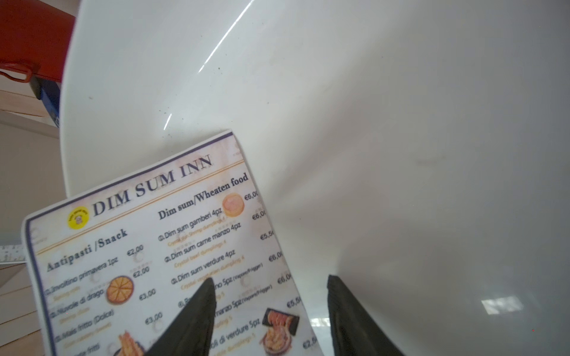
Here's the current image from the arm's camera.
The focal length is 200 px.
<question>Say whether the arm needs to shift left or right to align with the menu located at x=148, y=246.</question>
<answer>Left.</answer>
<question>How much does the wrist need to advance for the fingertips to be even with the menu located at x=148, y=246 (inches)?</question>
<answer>1.2 in.</answer>
